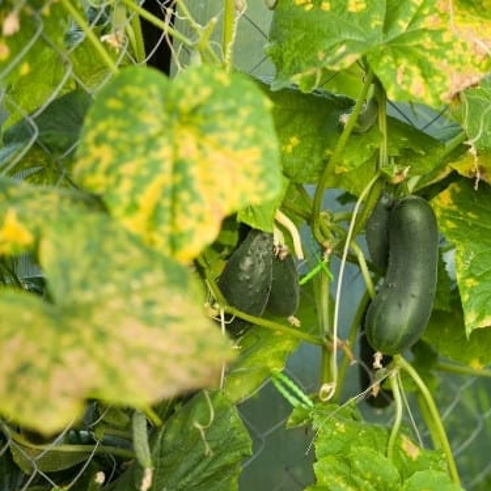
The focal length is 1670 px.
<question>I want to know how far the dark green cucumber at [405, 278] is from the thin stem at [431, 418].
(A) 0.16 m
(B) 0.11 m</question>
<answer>(A)</answer>
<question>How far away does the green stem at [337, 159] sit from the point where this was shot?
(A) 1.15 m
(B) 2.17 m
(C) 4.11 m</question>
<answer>(A)</answer>
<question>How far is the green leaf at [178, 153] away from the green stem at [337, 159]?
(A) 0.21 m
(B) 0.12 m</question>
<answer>(A)</answer>
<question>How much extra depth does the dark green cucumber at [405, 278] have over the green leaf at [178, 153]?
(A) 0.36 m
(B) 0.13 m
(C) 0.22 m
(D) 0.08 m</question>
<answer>(C)</answer>
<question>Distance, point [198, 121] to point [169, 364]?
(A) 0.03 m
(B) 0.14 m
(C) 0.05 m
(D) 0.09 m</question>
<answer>(B)</answer>
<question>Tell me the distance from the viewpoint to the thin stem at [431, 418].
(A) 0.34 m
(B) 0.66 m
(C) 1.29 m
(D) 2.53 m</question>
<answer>(C)</answer>
